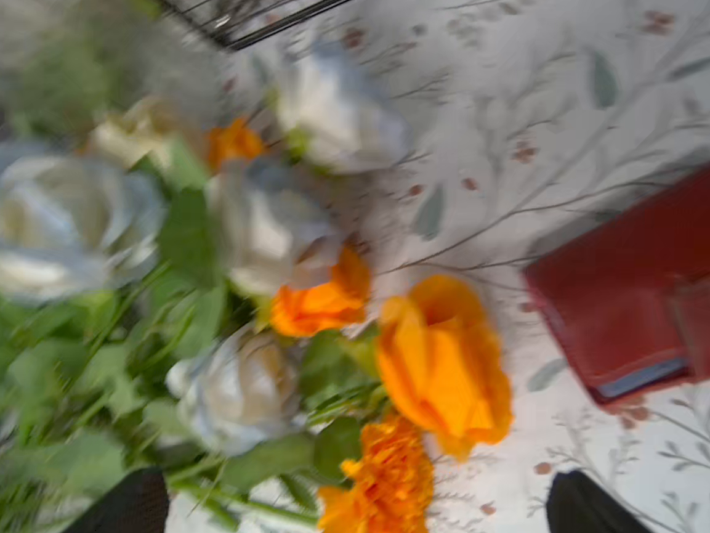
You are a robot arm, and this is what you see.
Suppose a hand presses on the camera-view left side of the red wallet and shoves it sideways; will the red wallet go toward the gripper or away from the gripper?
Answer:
away from the gripper
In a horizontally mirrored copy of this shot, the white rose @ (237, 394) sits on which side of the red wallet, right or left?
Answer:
right
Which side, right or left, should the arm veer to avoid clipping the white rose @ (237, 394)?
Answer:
right
